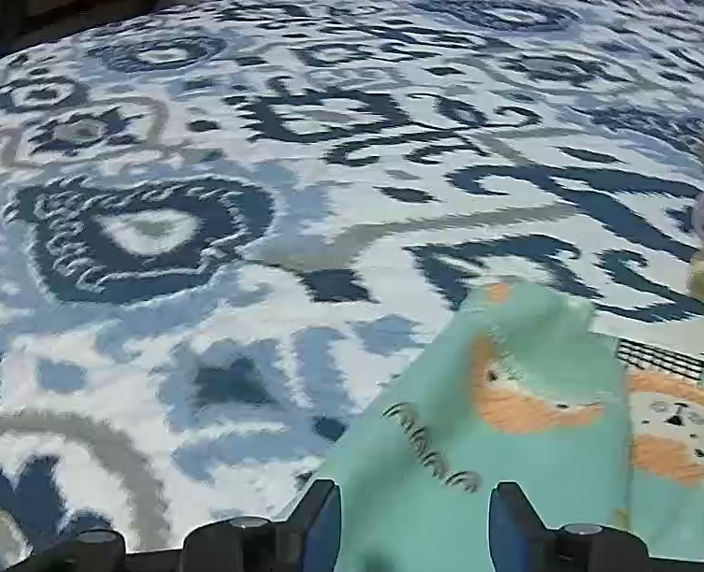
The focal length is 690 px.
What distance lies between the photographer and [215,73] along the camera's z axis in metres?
0.65

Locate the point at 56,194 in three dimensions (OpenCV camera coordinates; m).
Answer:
(-0.208, -0.066, 0.457)

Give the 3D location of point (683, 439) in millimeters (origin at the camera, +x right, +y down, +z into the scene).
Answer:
(123, 56, 235)

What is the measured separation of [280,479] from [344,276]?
5.00 inches

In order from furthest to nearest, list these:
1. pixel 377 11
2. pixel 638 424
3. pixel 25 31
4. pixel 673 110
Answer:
pixel 25 31 > pixel 377 11 > pixel 673 110 > pixel 638 424

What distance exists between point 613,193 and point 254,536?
1.169ft

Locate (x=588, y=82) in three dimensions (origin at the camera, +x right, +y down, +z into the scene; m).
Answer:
(0.205, -0.182, 0.574)

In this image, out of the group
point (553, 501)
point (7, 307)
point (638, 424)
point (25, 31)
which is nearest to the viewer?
point (553, 501)

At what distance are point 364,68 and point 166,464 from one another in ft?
1.52

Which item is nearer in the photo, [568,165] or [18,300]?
[18,300]

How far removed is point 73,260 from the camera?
1.245 feet

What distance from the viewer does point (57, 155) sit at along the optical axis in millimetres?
515

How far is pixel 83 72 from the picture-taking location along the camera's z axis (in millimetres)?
703

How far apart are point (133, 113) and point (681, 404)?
49.9 centimetres

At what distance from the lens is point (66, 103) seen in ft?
2.04

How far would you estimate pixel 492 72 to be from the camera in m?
0.60

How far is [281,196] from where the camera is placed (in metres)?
0.42

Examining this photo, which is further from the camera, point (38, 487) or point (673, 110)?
point (673, 110)

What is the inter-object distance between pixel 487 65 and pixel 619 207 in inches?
11.29

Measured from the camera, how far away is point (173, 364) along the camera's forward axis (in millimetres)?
299

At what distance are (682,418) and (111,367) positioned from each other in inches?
9.49

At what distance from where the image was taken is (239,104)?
566 millimetres

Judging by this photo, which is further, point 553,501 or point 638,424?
point 638,424
